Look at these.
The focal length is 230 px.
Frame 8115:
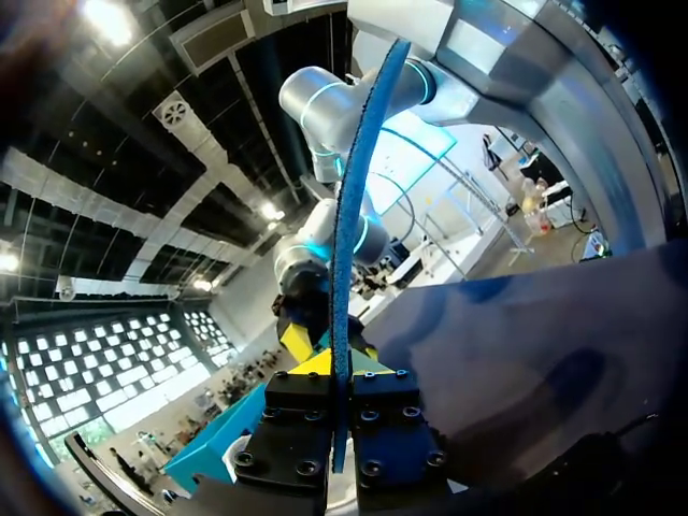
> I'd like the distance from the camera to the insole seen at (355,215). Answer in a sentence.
Along the camera's viewing axis, the insole seen at (355,215) is 0.07 m out.
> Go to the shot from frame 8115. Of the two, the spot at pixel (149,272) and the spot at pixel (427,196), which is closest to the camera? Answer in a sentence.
Between the spot at pixel (149,272) and the spot at pixel (427,196), the one that comes first in depth is the spot at pixel (427,196).
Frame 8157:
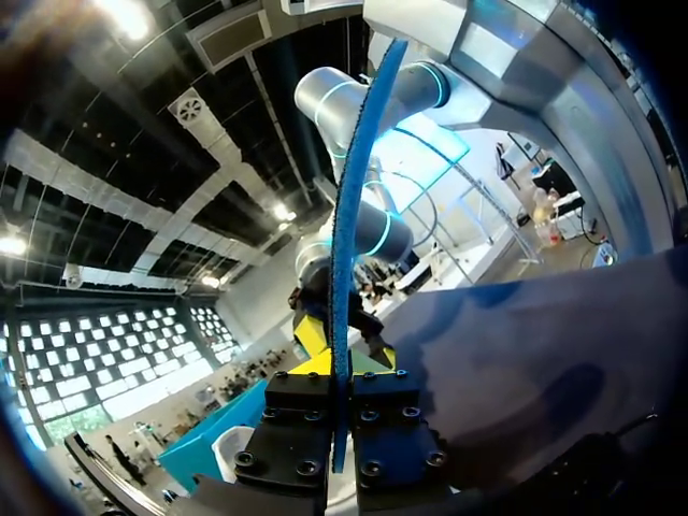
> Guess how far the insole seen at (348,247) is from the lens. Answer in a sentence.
The depth of the insole seen at (348,247) is 0.07 m.
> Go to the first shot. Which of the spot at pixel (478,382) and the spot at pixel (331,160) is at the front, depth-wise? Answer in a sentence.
For the spot at pixel (478,382) versus the spot at pixel (331,160), closer to the camera is the spot at pixel (478,382).
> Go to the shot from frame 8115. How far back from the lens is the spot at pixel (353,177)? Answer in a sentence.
The spot at pixel (353,177) appears at a camera distance of 0.07 m.
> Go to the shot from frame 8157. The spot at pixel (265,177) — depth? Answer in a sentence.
The spot at pixel (265,177) appears at a camera distance of 5.66 m.
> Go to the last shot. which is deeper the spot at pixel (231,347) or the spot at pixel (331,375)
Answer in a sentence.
Comparing the spot at pixel (231,347) with the spot at pixel (331,375), the object at greater depth is the spot at pixel (231,347).
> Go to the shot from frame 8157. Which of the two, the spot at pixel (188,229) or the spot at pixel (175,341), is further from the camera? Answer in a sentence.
Seen from the camera, of the spot at pixel (188,229) and the spot at pixel (175,341) the further one is the spot at pixel (175,341).
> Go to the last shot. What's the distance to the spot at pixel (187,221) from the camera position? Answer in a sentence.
From the look of it, the spot at pixel (187,221) is 4.61 m from the camera.
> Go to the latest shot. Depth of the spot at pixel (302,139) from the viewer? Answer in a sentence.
The scene depth at the spot at pixel (302,139) is 5.28 m.
